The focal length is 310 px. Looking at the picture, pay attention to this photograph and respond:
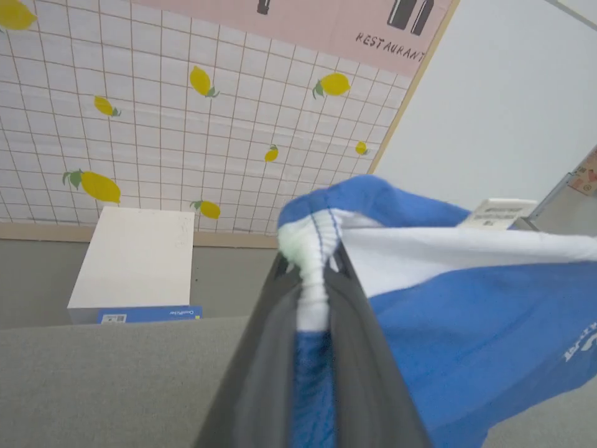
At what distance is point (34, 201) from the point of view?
0.716 meters

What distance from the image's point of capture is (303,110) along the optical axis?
2.311ft

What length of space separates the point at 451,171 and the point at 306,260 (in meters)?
1.292

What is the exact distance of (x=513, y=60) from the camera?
0.924 metres

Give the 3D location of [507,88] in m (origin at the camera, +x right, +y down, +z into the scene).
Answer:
(0.697, -0.456, 0.992)

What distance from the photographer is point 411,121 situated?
1.000m

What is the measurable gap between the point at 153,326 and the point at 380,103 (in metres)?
0.669

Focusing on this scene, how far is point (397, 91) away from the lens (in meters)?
0.723

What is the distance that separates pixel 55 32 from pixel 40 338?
50.1 cm

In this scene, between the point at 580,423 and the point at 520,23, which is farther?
the point at 520,23

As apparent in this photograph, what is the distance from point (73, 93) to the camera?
56.9cm

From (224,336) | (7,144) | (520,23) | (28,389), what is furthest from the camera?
(520,23)

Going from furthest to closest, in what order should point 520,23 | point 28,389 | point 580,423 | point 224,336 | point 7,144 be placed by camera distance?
point 520,23, point 7,144, point 580,423, point 224,336, point 28,389

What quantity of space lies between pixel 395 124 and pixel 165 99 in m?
0.552

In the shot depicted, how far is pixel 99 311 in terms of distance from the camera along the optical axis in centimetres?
60.0

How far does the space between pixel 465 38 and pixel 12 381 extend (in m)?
1.170

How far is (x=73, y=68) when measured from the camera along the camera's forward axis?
21.28 inches

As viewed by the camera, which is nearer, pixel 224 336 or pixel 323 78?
pixel 224 336

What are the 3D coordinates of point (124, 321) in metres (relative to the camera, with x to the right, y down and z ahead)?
(-0.342, 0.191, 0.599)

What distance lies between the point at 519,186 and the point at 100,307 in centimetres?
163.6

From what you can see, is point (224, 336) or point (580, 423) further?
point (580, 423)

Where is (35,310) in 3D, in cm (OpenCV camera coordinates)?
(-60.2, 19.9, 68.3)

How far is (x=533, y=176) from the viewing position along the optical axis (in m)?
1.348
